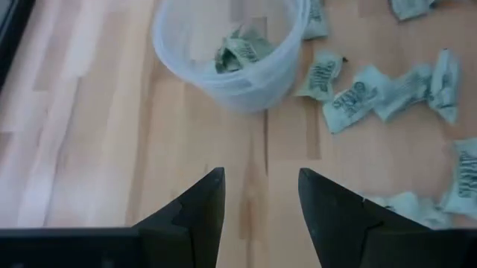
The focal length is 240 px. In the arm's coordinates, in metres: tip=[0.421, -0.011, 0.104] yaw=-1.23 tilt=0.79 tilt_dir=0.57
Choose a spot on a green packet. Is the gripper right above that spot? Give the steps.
Green packet: pixel (325, 68)
Spot straight below the gripper: (279, 207)
Error right in the image ≈ 0.048 m
Error up in the image ≈ 0.115 m
Image right, in the arm's axes = (cos(yaw), sin(yaw)) = (cos(-1.23), sin(-1.23)) = (0.334, -0.942)
Image up, in the arm's axes = (-sin(yaw), cos(yaw)) = (0.942, 0.334)
Move = error right × image right + error up × image up = 0.048 × (0.334, -0.942) + 0.115 × (0.942, 0.334) = (0.124, -0.007) m
New position = tip + move = (0.421, -0.011) + (0.124, -0.007) = (0.545, -0.018) m
Length of the move = √(0.124² + (-0.007)²) = 0.124 m
Lined up (within 0.02 m)? 0.124 ≥ 0.02, so no
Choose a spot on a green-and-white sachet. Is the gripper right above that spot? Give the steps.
Green-and-white sachet: pixel (444, 84)
Spot straight below the gripper: (279, 207)
Error right in the image ≈ 0.128 m
Error up in the image ≈ 0.081 m
Image right, in the arm's axes = (cos(yaw), sin(yaw)) = (cos(-1.23), sin(-1.23)) = (0.334, -0.942)
Image up, in the arm's axes = (-sin(yaw), cos(yaw)) = (0.942, 0.334)
Move = error right × image right + error up × image up = 0.128 × (0.334, -0.942) + 0.081 × (0.942, 0.334) = (0.119, -0.094) m
New position = tip + move = (0.421, -0.011) + (0.119, -0.094) = (0.540, -0.105) m
Length of the move = √(0.119² + (-0.094)²) = 0.152 m
Lined up (within 0.02 m)? 0.152 ≥ 0.02, so no
